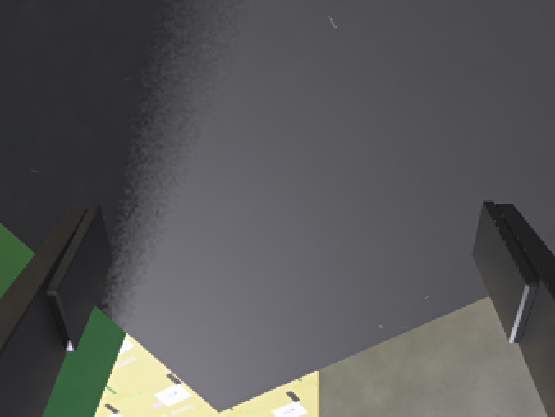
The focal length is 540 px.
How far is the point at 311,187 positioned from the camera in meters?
0.395

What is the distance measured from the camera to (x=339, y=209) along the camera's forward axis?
404 mm

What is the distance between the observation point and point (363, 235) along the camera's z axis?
41.7cm

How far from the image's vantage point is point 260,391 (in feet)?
1.736

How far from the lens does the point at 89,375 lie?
73.1 cm

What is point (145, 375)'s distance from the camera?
1.760m

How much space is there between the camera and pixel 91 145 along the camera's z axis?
38.6cm

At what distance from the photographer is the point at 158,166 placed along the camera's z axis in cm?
39.2

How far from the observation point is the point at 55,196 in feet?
1.355
